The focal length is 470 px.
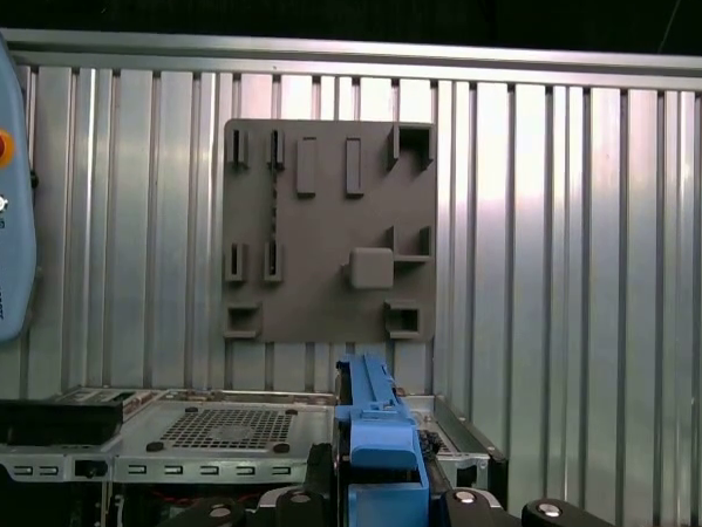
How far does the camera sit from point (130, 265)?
44.7 cm

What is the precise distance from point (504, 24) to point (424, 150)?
3.619ft

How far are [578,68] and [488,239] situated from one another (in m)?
0.202

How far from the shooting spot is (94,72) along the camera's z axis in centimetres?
45.3

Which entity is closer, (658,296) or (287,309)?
(287,309)

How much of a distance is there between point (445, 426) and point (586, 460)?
18.9cm

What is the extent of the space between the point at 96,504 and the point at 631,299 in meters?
0.557

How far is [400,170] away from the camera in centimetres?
45.8

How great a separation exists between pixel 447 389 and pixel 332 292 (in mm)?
151

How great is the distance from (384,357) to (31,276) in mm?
334

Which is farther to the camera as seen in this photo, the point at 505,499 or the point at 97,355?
the point at 97,355

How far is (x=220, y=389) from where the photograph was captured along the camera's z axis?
0.446 meters

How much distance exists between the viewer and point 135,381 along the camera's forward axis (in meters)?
0.444

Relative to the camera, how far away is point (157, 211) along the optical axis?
45.1 cm

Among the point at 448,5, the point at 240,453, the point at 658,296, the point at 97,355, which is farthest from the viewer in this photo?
the point at 448,5

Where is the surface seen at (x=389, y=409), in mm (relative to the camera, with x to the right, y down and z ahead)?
(13, 48, 152)

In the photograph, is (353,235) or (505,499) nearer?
(505,499)

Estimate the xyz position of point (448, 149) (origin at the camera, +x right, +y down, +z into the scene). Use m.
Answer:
(0.098, -0.115, 0.470)

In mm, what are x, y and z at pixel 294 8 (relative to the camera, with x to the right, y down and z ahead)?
(-157, -709, 1290)

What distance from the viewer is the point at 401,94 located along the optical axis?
46.8 cm

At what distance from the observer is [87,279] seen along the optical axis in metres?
0.445

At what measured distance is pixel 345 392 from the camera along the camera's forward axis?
19.2 cm

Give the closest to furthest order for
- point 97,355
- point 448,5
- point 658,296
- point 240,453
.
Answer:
1. point 240,453
2. point 97,355
3. point 658,296
4. point 448,5
